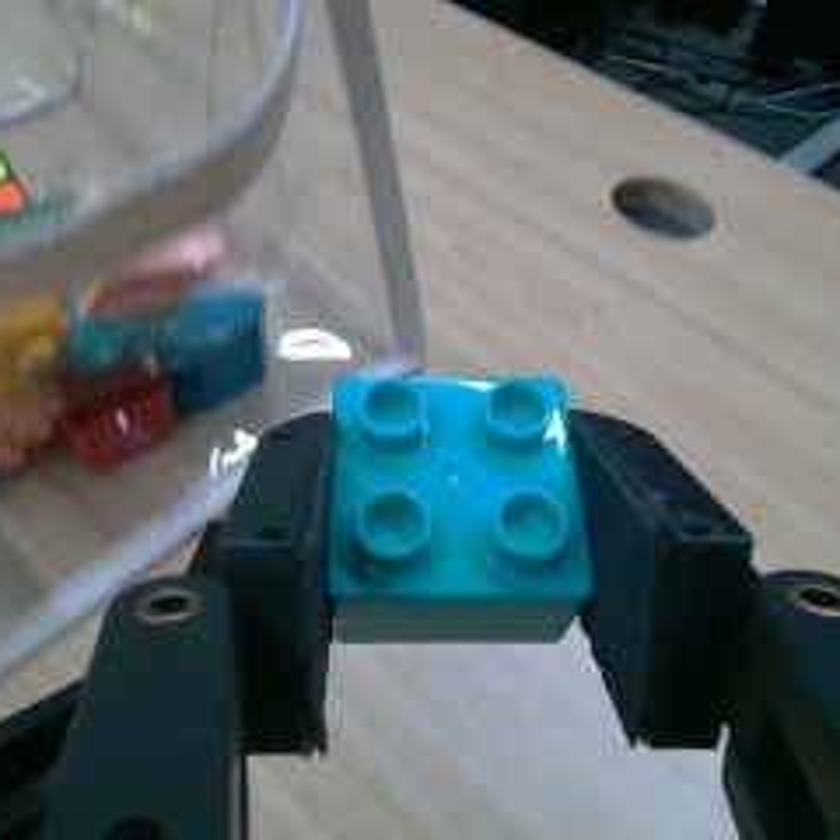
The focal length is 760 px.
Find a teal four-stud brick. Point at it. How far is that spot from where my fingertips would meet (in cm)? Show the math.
Where the fingertips would meet: at (447, 464), depth ~ 11.2 cm
Teal four-stud brick: at (453, 491), depth ~ 9.4 cm
Ahead = object depth - fingertip depth = 9.4 - 11.2 = -1.8 cm
Right of the fingertips ~ -0.1 cm
Down from the fingertips ~ 0.2 cm
Straight-line distance = sqrt(ahead**2 + right**2 + down**2) = sqrt((-1.8)**2 + (-0.1)**2 + 0.2**2) = 1.8 cm
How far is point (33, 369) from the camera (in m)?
0.200
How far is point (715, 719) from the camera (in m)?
0.075
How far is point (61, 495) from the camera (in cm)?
23.6
